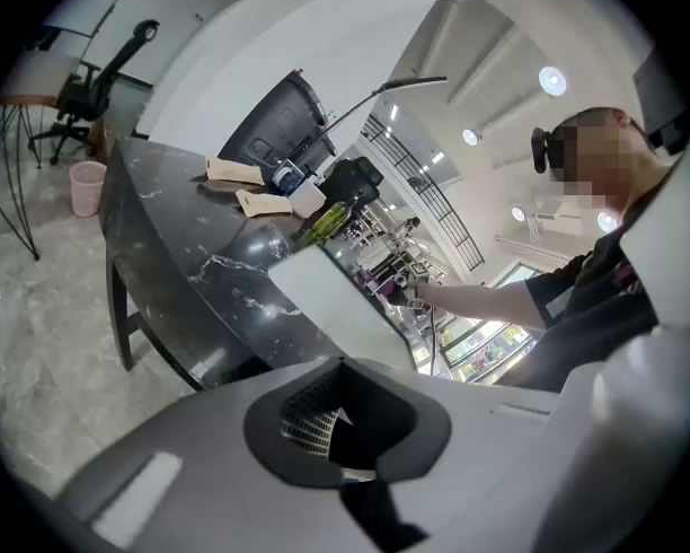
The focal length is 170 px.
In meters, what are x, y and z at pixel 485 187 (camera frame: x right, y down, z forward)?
(4.253, -2.649, 3.960)

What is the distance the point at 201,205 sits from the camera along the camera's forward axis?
16.2cm

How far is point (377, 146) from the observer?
472.9cm

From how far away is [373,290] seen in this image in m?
0.559

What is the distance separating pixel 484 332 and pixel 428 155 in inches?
211.53

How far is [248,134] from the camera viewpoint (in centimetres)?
72.6

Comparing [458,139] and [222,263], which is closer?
[222,263]

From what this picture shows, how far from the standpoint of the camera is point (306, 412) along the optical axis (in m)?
0.070

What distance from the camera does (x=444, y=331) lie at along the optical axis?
4.467m

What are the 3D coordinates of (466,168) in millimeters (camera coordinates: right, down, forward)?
(3657, -3210, 3984)

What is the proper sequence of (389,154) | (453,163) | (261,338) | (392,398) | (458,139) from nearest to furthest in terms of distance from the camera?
(392,398), (261,338), (458,139), (453,163), (389,154)

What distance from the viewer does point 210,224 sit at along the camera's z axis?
16.0 centimetres

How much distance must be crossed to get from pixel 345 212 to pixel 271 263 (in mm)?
335

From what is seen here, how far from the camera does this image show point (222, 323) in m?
0.114

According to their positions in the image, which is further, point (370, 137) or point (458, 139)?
point (370, 137)

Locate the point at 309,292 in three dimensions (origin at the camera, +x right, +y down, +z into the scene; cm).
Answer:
(-5.5, 2.6, 26.0)

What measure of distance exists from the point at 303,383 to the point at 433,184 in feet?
20.736

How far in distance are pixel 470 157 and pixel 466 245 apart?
9.165 ft

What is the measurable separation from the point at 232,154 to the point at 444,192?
595.2 cm

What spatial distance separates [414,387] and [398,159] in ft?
20.814

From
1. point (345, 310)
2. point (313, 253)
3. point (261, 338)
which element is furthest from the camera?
point (313, 253)

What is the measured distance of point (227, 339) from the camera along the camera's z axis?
10.9 centimetres

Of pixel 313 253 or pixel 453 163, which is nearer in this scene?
pixel 313 253
